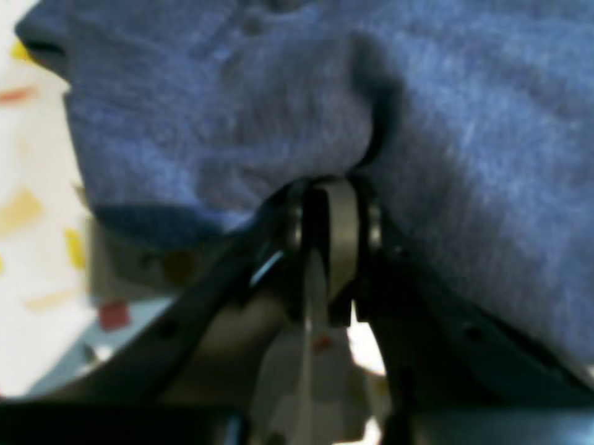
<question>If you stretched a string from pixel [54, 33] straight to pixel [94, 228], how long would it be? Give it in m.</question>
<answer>0.070 m</answer>
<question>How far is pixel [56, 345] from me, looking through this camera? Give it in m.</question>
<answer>0.110 m</answer>
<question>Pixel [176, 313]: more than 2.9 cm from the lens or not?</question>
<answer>yes</answer>
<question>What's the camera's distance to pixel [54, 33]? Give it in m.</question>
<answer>0.124 m</answer>
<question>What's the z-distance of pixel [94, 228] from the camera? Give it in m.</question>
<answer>0.117 m</answer>
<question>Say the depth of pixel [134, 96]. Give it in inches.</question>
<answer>4.6 in</answer>
